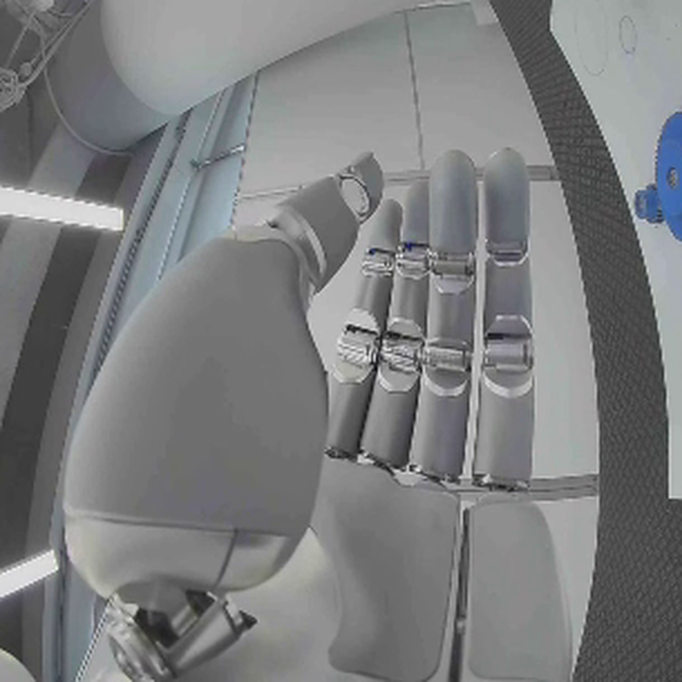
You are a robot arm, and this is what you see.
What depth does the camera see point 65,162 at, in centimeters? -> 136.6 centimeters
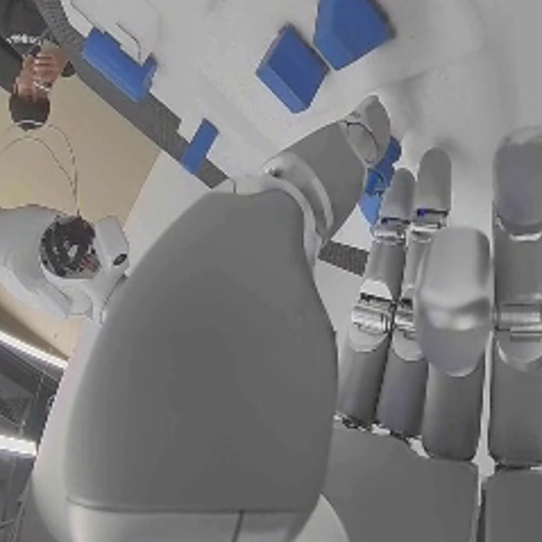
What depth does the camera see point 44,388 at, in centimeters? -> 275.3 centimeters
